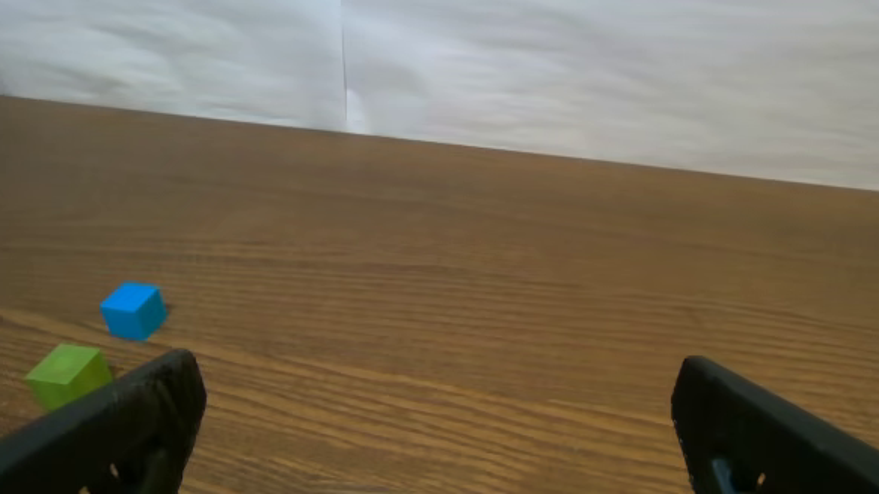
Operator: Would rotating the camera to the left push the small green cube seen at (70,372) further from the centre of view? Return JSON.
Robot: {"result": "no"}
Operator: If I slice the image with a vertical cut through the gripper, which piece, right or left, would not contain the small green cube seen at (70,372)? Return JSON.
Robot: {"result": "right"}
